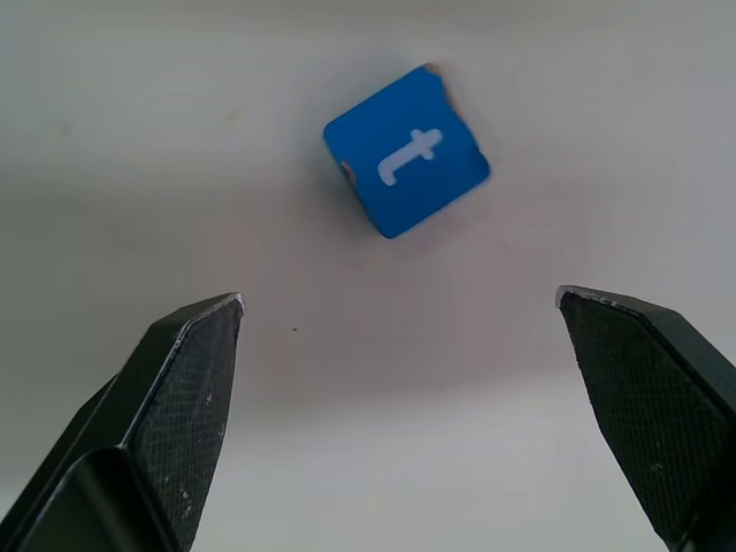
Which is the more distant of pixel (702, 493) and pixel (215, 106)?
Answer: Pixel (215, 106)
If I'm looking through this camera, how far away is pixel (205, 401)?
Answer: 7.8 cm
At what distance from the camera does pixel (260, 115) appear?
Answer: 11.0 cm
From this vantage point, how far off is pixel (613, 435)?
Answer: 8.2 cm
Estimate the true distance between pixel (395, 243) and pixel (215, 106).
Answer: 5.5 cm
